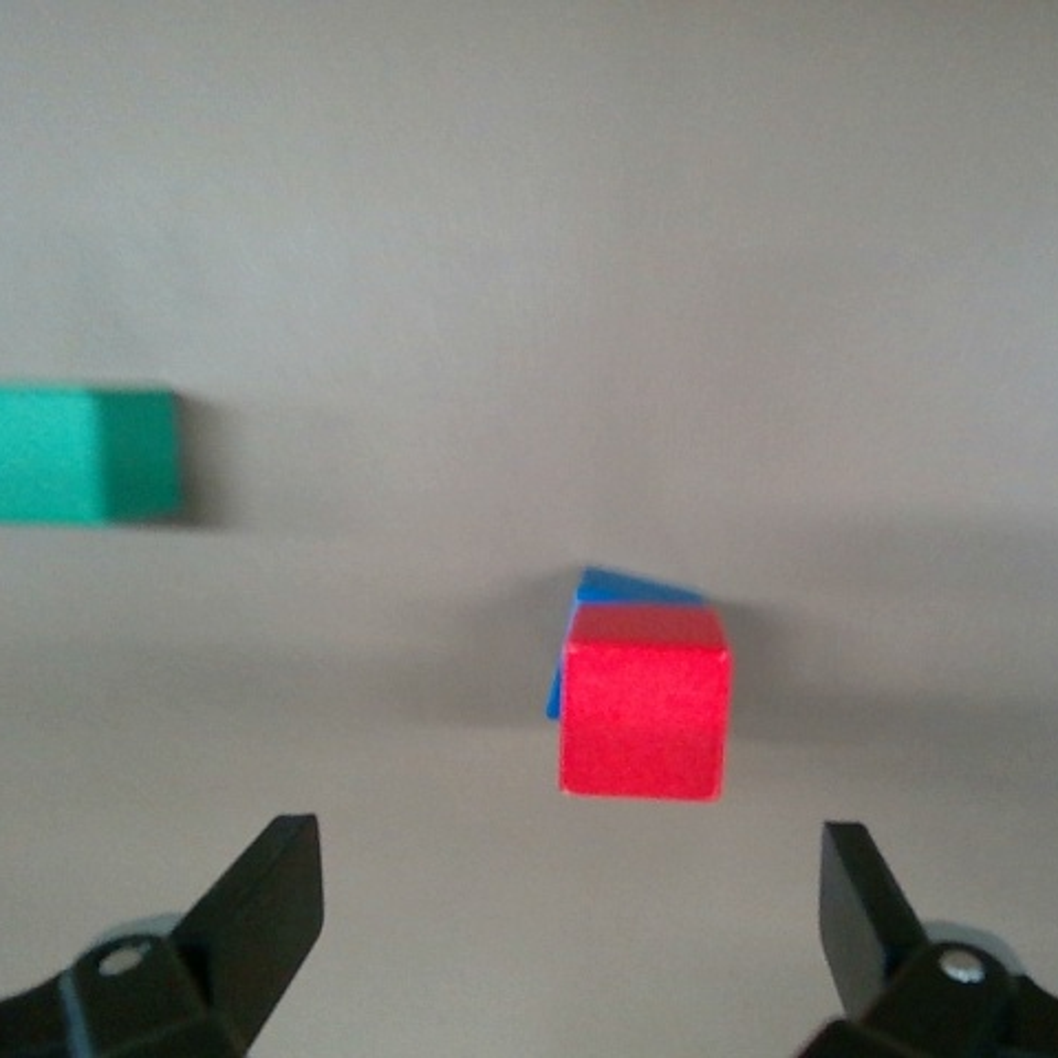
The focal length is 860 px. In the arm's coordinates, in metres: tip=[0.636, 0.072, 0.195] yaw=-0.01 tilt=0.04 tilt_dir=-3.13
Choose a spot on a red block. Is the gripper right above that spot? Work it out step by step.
Red block: pixel (646, 671)
Where the gripper would land: (612, 684)
Gap right in the image: about 0.010 m
Gap up in the image: about 0.004 m
Image right, in the arm's axes = (cos(yaw), sin(yaw)) = (cos(-0.01), sin(-0.01)) = (1.000, -0.010)
Image up, in the arm's axes = (-sin(yaw), cos(yaw)) = (0.010, 1.000)
Move = gap right * image right + gap up * image up = 0.010 * (1.000, -0.010) + 0.004 * (0.010, 1.000) = (0.010, 0.004) m
Target = tip + move = (0.636, 0.072) + (0.010, 0.004) = (0.646, 0.076) m
Distance to move = sqrt(0.010^2 + 0.004^2) = 0.011 m
Lined up (within 0.02 m)? 0.011 < 0.02, so yes
